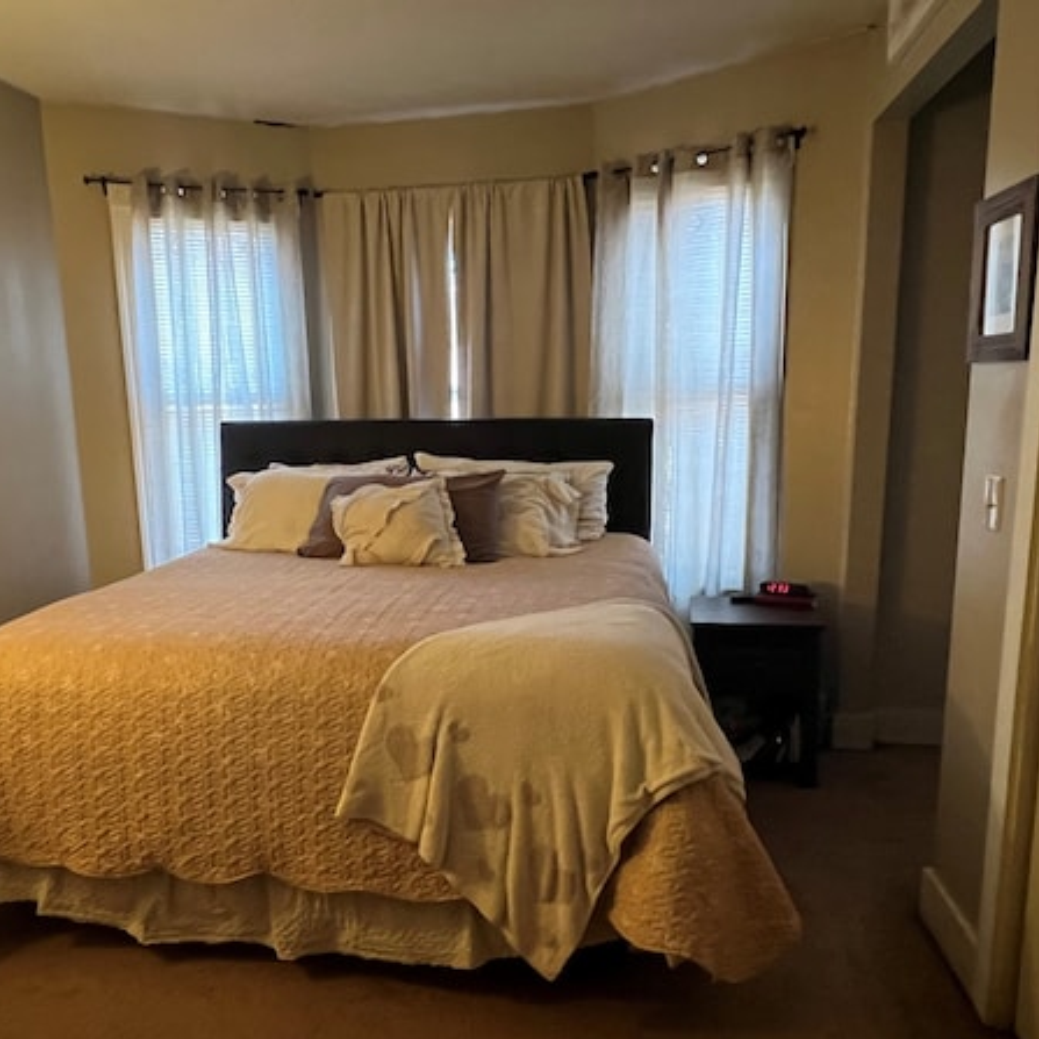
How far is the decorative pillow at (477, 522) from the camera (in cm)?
308.6
